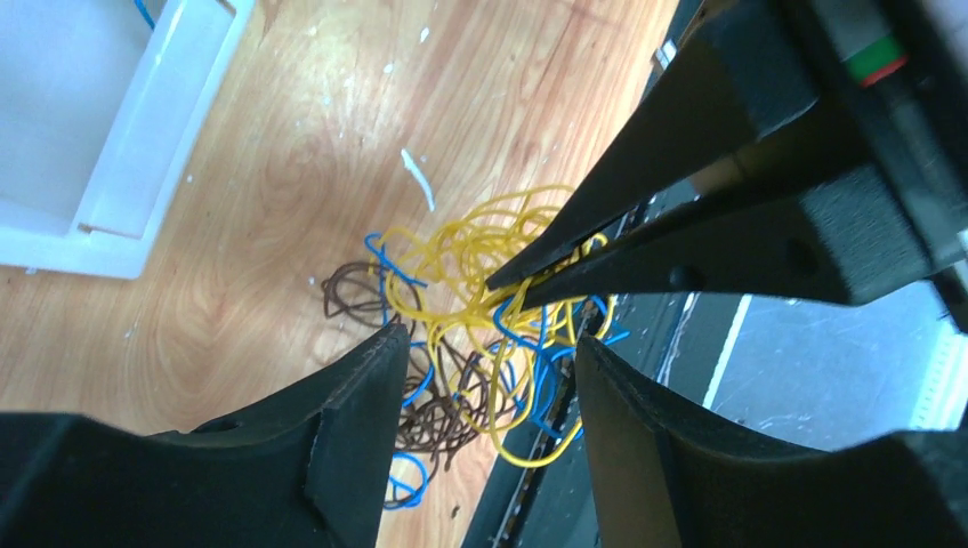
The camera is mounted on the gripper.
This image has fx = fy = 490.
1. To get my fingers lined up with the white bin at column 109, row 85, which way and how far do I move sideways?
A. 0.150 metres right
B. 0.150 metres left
B
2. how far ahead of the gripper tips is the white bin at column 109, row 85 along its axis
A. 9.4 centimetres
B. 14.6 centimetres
A
